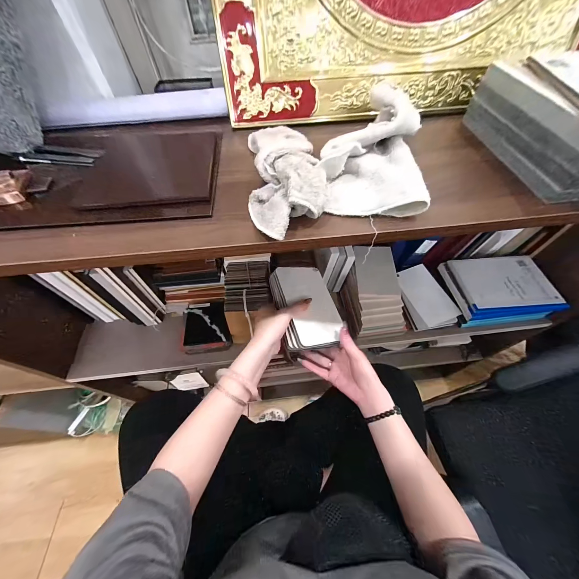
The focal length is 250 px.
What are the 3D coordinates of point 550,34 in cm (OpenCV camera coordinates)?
(36.4, -35.7, 34.5)

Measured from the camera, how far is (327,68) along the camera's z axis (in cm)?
35.5

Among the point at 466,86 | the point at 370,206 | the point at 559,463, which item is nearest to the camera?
the point at 370,206

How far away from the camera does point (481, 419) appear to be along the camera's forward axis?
2.043 feet

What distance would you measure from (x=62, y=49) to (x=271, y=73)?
0.997 feet

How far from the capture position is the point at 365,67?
1.163 ft

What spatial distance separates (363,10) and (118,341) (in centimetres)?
80.6

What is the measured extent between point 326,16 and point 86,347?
2.525ft

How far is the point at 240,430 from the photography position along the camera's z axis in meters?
0.511

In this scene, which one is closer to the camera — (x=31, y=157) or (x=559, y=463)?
(x=31, y=157)

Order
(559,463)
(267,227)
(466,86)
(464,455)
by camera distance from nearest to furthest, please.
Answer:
(267,227) → (466,86) → (559,463) → (464,455)

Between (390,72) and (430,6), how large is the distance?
0.083 meters

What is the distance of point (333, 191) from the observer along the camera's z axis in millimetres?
279

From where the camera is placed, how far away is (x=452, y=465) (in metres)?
0.647

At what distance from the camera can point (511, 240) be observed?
1.914ft

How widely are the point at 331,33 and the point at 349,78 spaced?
56mm

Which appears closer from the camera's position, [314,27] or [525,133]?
[525,133]

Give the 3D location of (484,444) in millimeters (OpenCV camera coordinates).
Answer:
(482, 383, 609)

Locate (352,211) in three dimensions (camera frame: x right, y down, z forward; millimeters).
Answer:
(69, -86, 271)

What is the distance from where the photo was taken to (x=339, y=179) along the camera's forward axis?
288 mm

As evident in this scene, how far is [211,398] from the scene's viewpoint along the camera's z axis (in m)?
0.322

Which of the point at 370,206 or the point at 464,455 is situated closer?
the point at 370,206

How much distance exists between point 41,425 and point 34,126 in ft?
4.017
